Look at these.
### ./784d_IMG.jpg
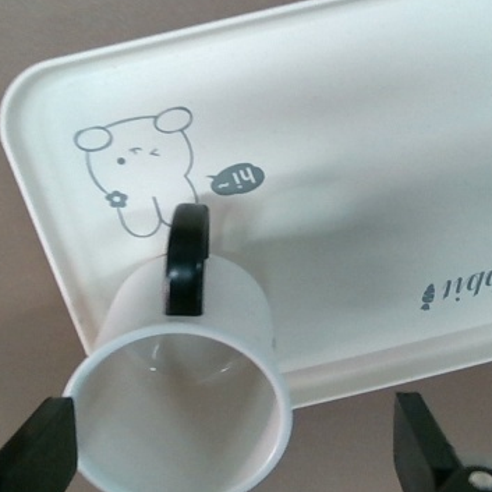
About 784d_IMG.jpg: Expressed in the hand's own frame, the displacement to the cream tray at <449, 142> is 104 mm right, 83 mm up and 129 mm forward.
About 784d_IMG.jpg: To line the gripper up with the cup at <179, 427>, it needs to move 37 mm left.
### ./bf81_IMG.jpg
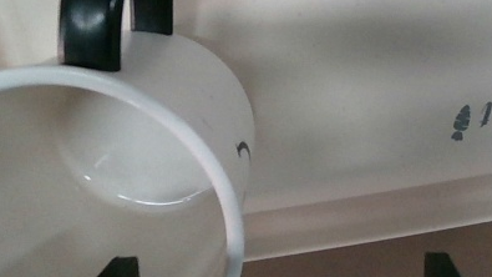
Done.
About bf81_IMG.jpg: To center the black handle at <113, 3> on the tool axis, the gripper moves 43 mm left and 86 mm up.
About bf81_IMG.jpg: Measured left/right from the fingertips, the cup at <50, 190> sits 90 mm left.
